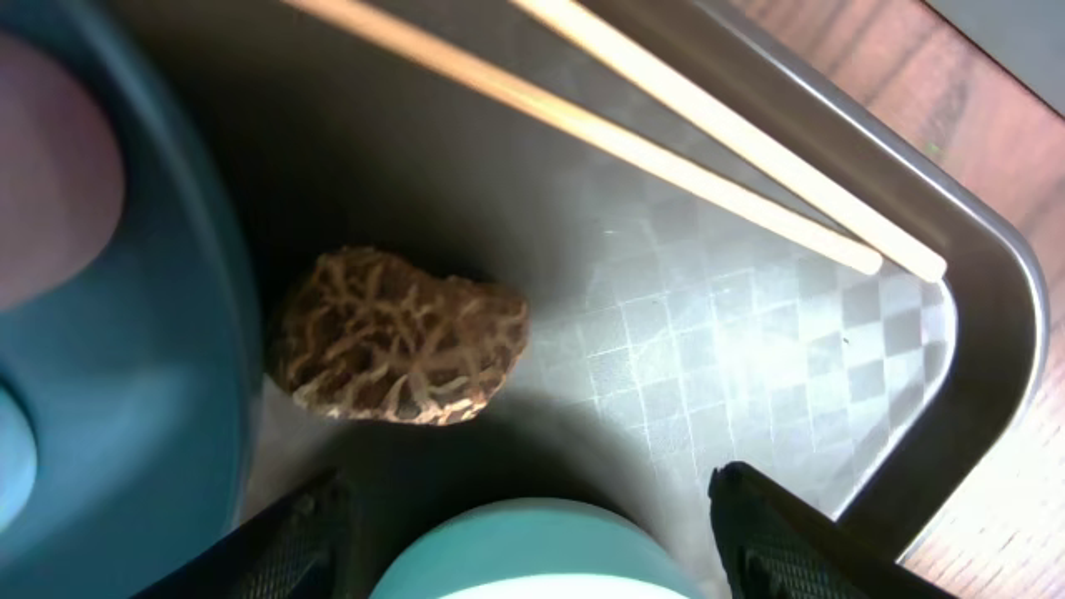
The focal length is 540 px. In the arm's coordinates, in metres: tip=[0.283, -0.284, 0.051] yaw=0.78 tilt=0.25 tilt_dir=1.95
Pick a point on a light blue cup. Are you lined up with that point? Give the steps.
Light blue cup: pixel (526, 548)
Going straight down, the gripper lands at: (514, 375)
Error right in the picture ≈ 0.001 m
Error up in the picture ≈ -0.030 m
Picture right, in the arm's axes = (cos(yaw), sin(yaw)) = (cos(0.78), sin(0.78)) = (0.711, 0.703)
Picture up, in the arm's axes = (-sin(yaw), cos(yaw)) = (-0.703, 0.711)
Move = error right × picture right + error up × picture up = 0.001 × (0.711, 0.703) + (-0.030) × (-0.703, 0.711) = (0.022, -0.021) m
Target = tip + move = (0.283, -0.284) + (0.022, -0.021) = (0.305, -0.305) m
Length of the move = √(0.022² + (-0.021)²) = 0.030 m
Lined up (within 0.02 m)? 0.030 ≥ 0.02, so no
